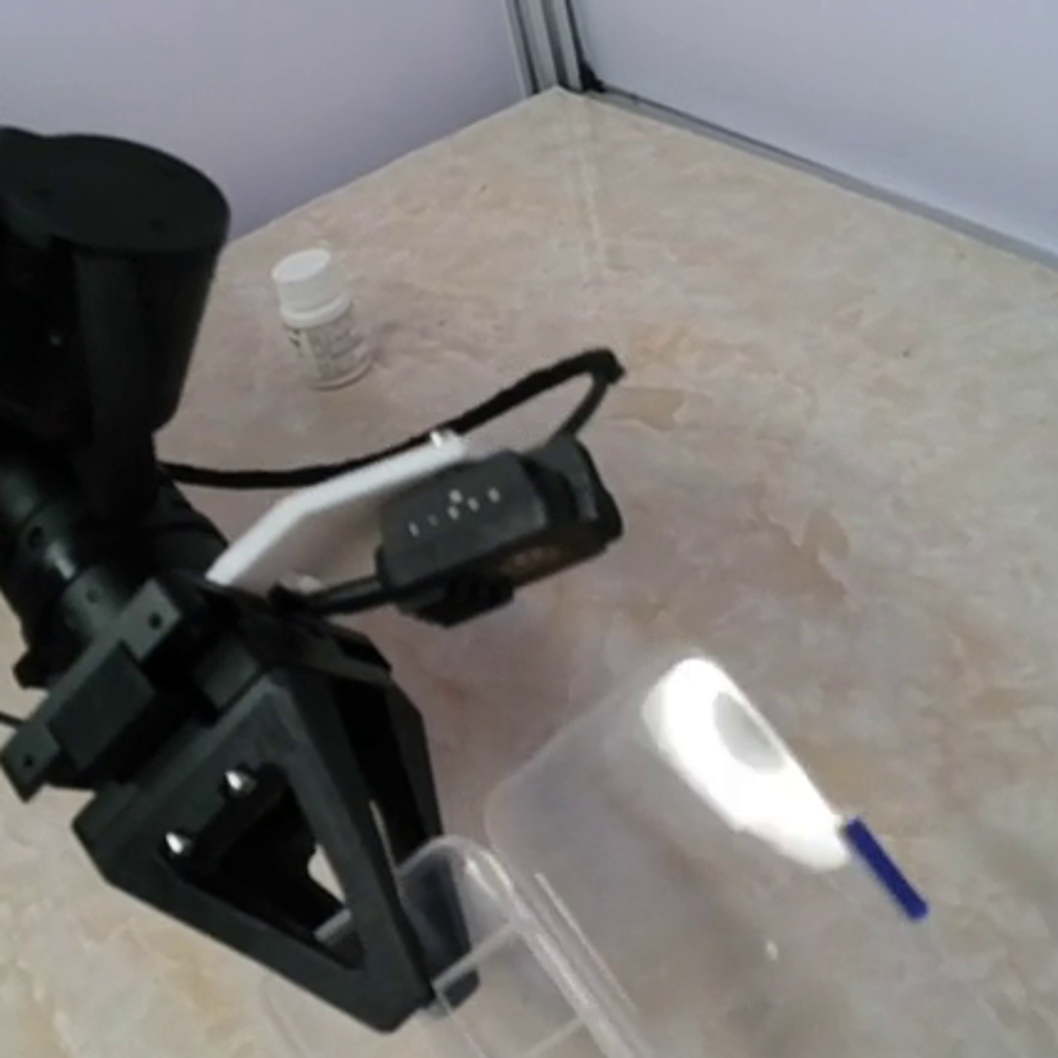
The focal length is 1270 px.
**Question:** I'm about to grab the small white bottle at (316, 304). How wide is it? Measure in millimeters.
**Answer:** That'd be about 32 millimeters.

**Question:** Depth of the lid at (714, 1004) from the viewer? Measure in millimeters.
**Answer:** Around 329 millimeters.

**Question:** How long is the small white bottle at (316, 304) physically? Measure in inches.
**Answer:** It comes to about 2.6 inches.

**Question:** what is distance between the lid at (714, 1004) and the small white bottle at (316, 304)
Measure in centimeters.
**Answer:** It's about 36.9 centimeters.

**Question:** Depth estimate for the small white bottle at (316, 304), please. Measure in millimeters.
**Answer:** Looks like 571 millimeters.

